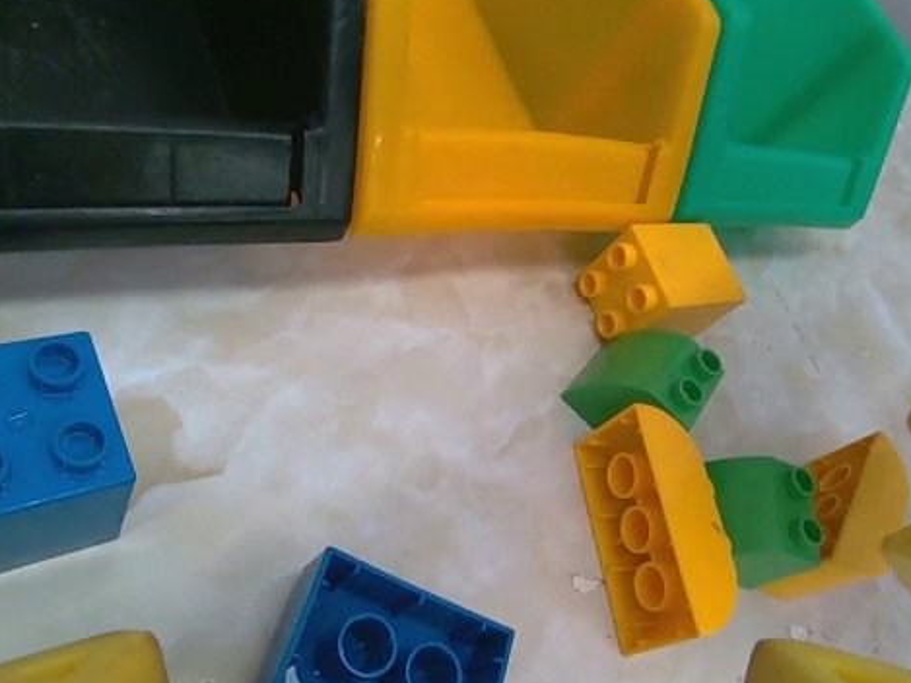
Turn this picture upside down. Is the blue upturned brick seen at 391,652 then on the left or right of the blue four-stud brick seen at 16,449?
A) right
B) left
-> B
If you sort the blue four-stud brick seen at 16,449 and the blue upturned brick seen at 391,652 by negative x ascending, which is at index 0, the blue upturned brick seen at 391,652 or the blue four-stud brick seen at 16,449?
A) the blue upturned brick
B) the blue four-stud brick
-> A
